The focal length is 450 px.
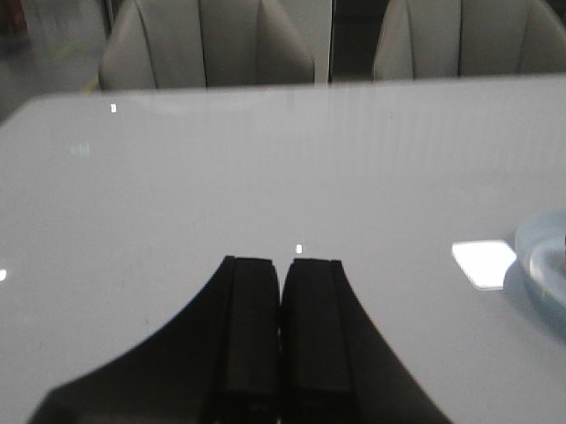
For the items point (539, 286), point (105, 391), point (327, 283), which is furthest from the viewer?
point (539, 286)

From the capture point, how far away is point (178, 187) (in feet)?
1.748

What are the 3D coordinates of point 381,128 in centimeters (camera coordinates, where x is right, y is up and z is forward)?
(15.4, 13.1, 69.6)

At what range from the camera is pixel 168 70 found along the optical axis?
1.069m

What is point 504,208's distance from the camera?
1.596 ft

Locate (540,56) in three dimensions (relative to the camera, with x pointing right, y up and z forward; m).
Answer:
(0.579, 0.350, 0.999)

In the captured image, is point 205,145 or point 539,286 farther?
point 205,145

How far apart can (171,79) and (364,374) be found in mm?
1096

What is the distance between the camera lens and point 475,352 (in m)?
0.324

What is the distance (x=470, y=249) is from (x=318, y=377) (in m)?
0.389

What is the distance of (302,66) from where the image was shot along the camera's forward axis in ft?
3.407

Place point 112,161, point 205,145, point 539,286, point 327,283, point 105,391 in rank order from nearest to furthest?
point 105,391
point 327,283
point 539,286
point 112,161
point 205,145

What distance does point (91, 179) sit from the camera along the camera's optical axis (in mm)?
550

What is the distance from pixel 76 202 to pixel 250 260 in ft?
1.477

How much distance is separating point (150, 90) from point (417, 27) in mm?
635

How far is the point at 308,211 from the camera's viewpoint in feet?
1.592

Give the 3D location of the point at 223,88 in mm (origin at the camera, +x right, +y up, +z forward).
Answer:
(-150, 313, 1121)

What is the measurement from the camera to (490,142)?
644mm

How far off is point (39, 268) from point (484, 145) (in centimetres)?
56.9

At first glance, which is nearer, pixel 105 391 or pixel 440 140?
pixel 105 391

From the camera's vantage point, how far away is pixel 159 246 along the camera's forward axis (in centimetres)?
43.1

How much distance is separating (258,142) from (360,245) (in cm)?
28.2

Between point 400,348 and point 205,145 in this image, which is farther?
point 205,145
